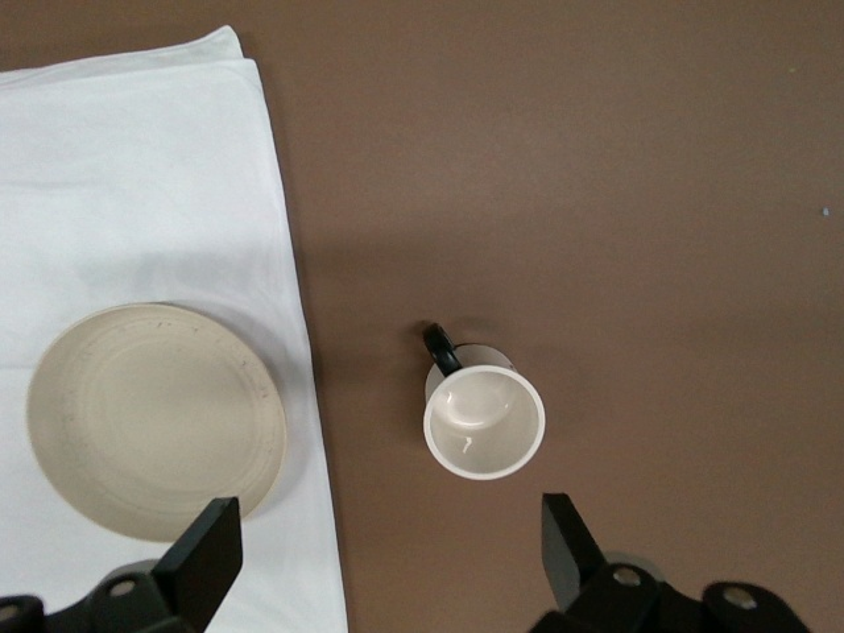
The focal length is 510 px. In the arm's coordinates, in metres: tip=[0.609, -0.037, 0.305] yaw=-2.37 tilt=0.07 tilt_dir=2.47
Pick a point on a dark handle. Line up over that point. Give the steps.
Dark handle: pixel (438, 342)
Where the gripper would land: (406, 321)
Gap right in the image ≈ 0.027 m
Gap up in the image ≈ -0.008 m
Image right, in the arm's axes = (cos(yaw), sin(yaw)) = (cos(-2.37), sin(-2.37)) = (-0.717, -0.697)
Image up, in the arm's axes = (-sin(yaw), cos(yaw)) = (0.697, -0.717)
Move = gap right × image right + gap up × image up = 0.027 × (-0.717, -0.697) + (-0.008) × (0.697, -0.717) = (-0.025, -0.013) m
Goal = tip + move = (0.609, -0.037) + (-0.025, -0.013) = (0.584, -0.050) m
Length of the move = √((-0.025)² + (-0.013)²) = 0.028 m
Lined up before moving (within 0.02 m)? 0.028 ≥ 0.02, so no
